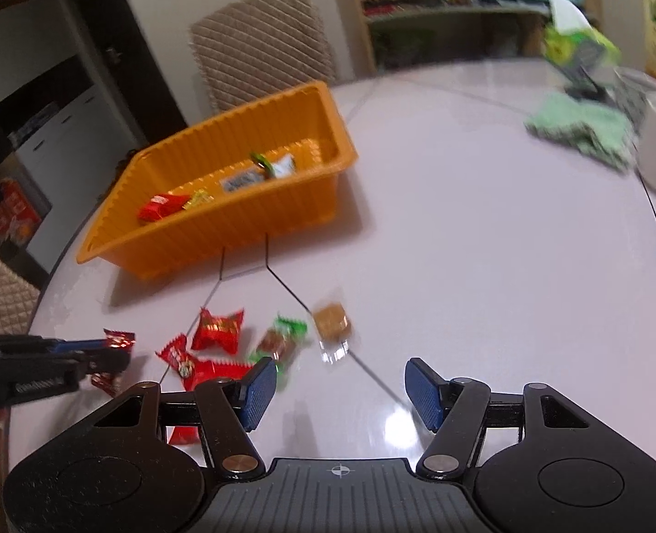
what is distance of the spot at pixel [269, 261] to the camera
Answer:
The spot at pixel [269, 261] sits about 29.2 centimeters away.
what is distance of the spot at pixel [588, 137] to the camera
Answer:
The spot at pixel [588, 137] sits about 27.4 centimeters away.
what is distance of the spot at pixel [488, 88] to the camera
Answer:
The spot at pixel [488, 88] sits about 42.4 centimeters away.
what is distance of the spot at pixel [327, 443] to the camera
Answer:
The spot at pixel [327, 443] sits about 18.1 centimeters away.
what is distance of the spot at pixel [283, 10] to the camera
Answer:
The spot at pixel [283, 10] sits about 86.6 centimeters away.
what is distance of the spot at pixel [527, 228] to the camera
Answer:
The spot at pixel [527, 228] sits about 24.2 centimeters away.
